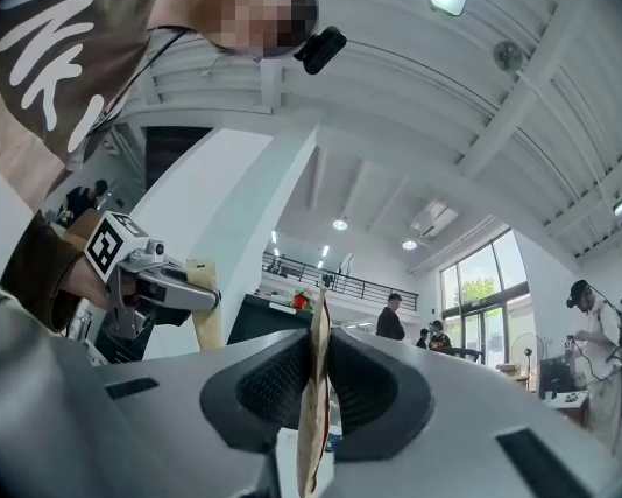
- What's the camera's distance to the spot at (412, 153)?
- Approximately 48.5 inches.
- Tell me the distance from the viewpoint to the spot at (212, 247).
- Approximately 25.4 inches.
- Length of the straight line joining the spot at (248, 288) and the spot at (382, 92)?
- Approximately 66.4 inches.
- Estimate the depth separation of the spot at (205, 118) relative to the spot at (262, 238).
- Approximately 22.7 inches.
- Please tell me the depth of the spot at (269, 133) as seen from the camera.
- Approximately 56.5 inches.
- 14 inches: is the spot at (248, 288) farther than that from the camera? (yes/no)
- Yes.
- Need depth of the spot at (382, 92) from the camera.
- Approximately 40.9 inches.
